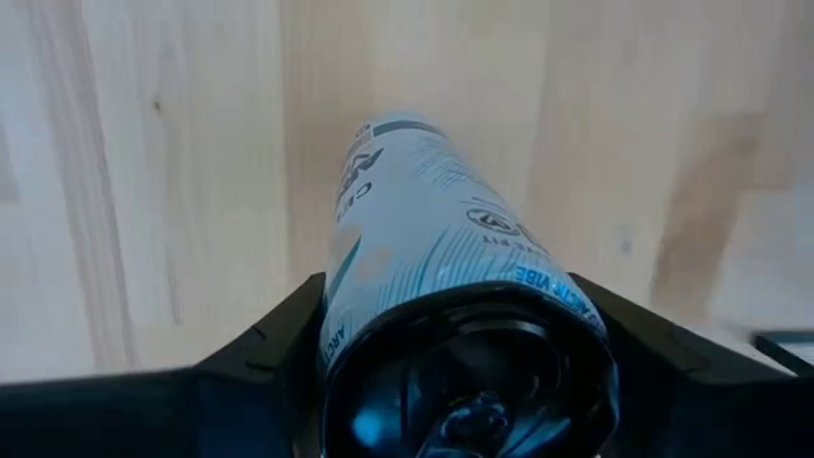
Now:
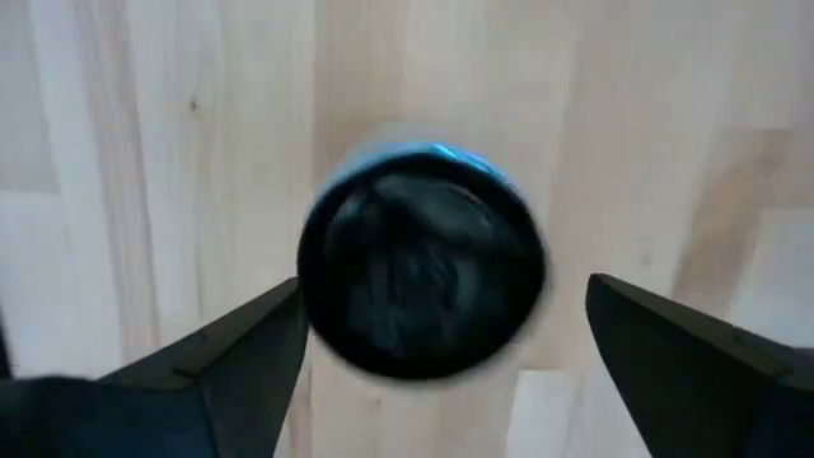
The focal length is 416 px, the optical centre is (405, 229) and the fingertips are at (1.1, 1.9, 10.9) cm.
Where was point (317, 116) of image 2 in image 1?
[287, 115]
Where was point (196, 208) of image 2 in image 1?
[165, 212]
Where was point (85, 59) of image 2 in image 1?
[40, 59]
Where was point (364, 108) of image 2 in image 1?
[336, 105]
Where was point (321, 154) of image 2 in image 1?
[293, 156]
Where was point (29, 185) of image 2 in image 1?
out of view
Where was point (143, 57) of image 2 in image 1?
[100, 57]
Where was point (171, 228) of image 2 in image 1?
[139, 233]
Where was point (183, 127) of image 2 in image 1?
[147, 128]
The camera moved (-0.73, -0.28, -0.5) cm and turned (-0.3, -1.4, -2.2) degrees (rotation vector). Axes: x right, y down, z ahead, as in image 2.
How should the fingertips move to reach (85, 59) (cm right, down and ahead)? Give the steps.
Match in image 1: (40, 59)
Lens distortion: small
With the camera's turn undone = (40, 59) rotated by (0.3, 1.4, 2.2) degrees = (63, 47)
Shift in x = 63 − 85 = -22 px
Pixels from centre = 63 − 405 = -342 px
Depth = (focal length × move right − pixels from centre × move ahead) ÷ shift = (416 × (-0.73) − (-342) × (-0.5)) ÷ (-22) = (-303.68 − 171) ÷ (-22) = -474.68 ÷ (-22) = 21.6 cm
Right of the camera ≈ -16.9 cm
Down from the camera ≈ -9.0 cm
Offset = (right, down, depth) − fingertips = (-16.9, -9.0, 21.6) − (1.1, 1.9, 10.9) = (-18.0, -10.9, 10.7) cm
Would the fingertips close on that exact spot? no
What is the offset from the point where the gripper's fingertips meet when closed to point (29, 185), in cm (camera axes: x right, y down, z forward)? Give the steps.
Match in image 1: out of view, so can't triangulate
Depth ≈ 22.4 cm
Right of the camera ≈ -20.5 cm
Down from the camera ≈ -2.4 cm
Offset = (right, down, depth) − fingertips = (-20.5, -2.4, 22.4) − (1.1, 1.9, 10.9) = (-21.6, -4.3, 11.5) cm
Would the fingertips close on that exact spot? no
